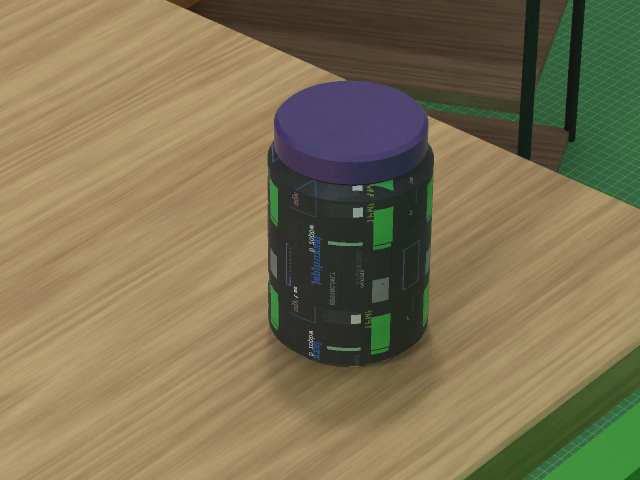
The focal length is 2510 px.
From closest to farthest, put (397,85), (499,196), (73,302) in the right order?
(73,302)
(499,196)
(397,85)

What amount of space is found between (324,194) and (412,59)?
1.16m

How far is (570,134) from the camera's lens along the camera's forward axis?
249.2 centimetres

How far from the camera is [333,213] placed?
106.5cm

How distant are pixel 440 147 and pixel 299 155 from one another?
22.2 cm

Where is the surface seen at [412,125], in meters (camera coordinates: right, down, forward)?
(0.040, -0.049, 1.074)

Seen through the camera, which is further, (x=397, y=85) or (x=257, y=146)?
(x=397, y=85)

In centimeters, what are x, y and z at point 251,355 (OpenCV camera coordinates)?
(-3.1, 5.2, 112.3)

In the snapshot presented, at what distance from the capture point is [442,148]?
4.170 feet

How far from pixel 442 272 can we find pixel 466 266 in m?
0.01

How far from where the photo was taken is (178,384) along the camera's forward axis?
1.10 metres

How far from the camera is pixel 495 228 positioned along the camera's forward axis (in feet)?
3.97

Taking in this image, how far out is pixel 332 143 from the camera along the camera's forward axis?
1062 mm

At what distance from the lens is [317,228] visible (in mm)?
1072

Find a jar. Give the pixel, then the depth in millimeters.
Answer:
(349, 223), 1067 millimeters

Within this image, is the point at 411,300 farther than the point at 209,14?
No

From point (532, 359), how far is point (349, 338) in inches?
3.37

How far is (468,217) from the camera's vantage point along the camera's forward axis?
47.96 inches
